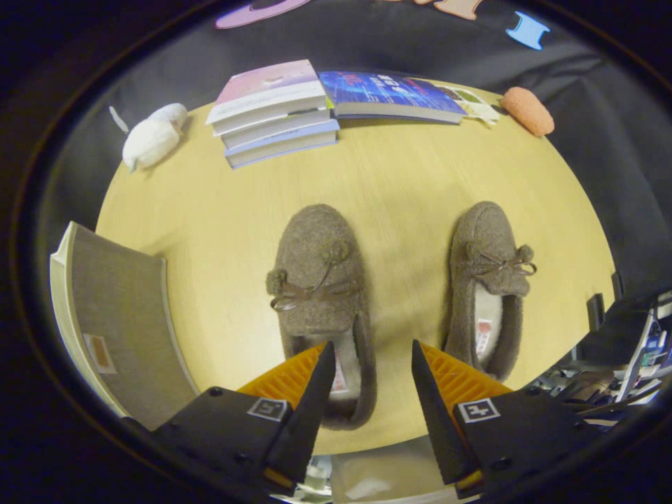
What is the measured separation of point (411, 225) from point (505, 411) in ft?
0.835

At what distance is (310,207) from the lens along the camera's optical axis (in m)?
0.228

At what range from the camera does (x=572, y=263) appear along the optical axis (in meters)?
0.241

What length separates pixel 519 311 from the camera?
0.170 m

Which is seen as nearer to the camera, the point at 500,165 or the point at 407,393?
the point at 407,393

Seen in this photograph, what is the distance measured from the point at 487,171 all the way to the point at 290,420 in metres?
0.440

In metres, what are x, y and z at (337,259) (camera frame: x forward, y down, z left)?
(0.193, 0.007, -0.001)

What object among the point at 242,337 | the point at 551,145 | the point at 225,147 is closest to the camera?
the point at 242,337

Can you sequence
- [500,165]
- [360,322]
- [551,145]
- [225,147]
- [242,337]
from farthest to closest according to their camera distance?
[551,145]
[500,165]
[225,147]
[242,337]
[360,322]

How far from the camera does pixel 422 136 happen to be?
0.342m

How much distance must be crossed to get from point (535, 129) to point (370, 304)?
2.243ft

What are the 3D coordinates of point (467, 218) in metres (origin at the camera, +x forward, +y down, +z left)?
(0.232, -0.046, -0.149)

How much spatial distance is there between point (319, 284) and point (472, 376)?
13.4 cm

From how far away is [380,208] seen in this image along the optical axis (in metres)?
0.283

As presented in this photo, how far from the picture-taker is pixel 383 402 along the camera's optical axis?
0.628ft

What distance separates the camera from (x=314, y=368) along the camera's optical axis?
0.365ft

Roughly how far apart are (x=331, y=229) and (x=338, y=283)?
0.058m

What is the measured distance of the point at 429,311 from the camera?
0.229 m

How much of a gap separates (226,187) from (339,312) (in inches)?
10.35

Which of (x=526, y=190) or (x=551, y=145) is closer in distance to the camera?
(x=526, y=190)

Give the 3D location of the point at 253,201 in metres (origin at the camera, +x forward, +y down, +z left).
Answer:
(0.291, -0.077, 0.114)

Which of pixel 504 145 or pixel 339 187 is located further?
pixel 504 145

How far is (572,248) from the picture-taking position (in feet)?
0.824
